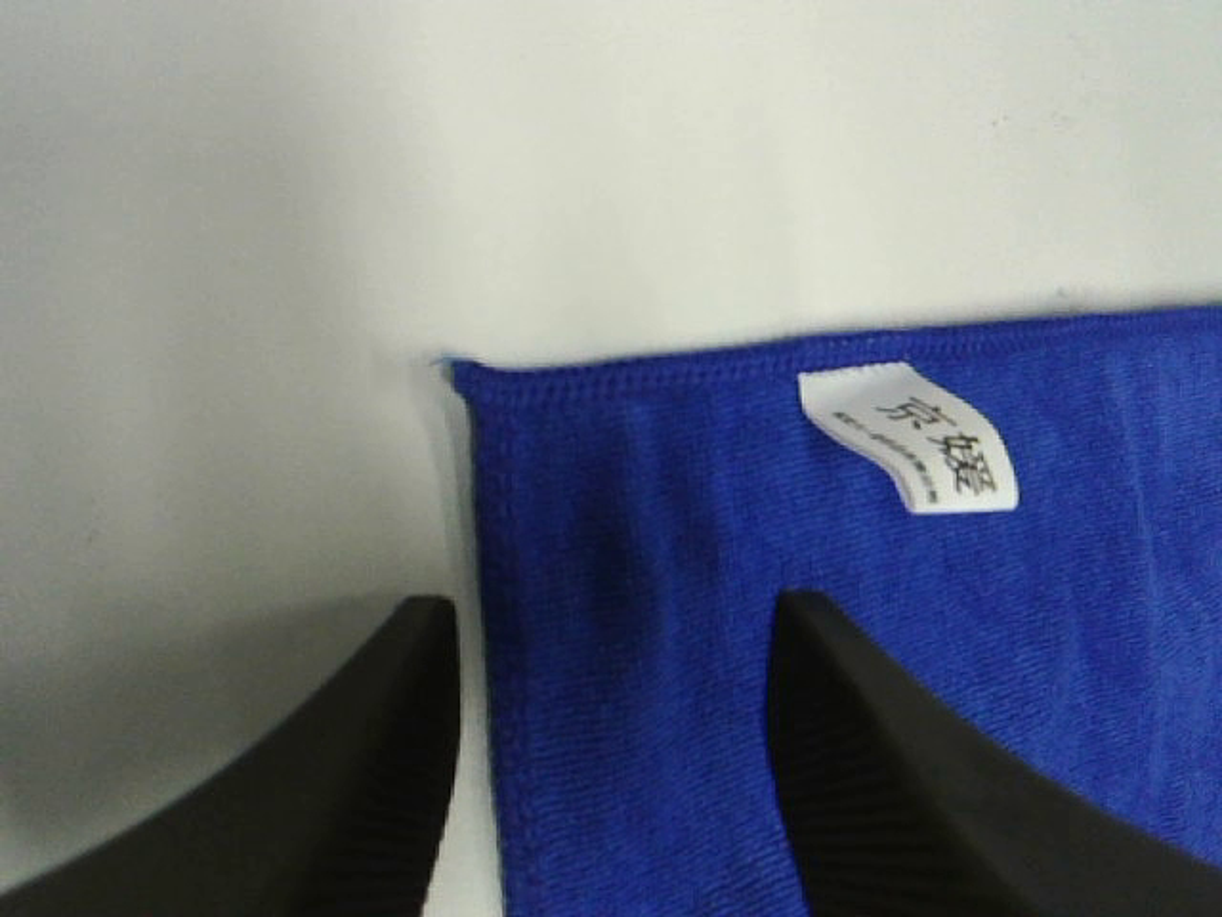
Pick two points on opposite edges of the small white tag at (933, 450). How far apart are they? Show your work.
Physical size ≈ 3.4 cm
Opposite edges: (845, 369), (996, 509)
Apparent size = sqrt((996 - 845)^2 + (509 - 369)^2) = 206 px
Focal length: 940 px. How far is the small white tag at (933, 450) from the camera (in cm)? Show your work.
Depth = focal length * physical size / apparent size = 940 * 3.4 / 206 = 15.5 cm
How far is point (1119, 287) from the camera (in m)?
0.20
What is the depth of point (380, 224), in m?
0.12
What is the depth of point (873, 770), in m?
0.08
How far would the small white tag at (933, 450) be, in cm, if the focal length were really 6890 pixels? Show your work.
Depth = focal length * physical size / apparent size = 6890 * 3.4 / 206 = 113.7 cm
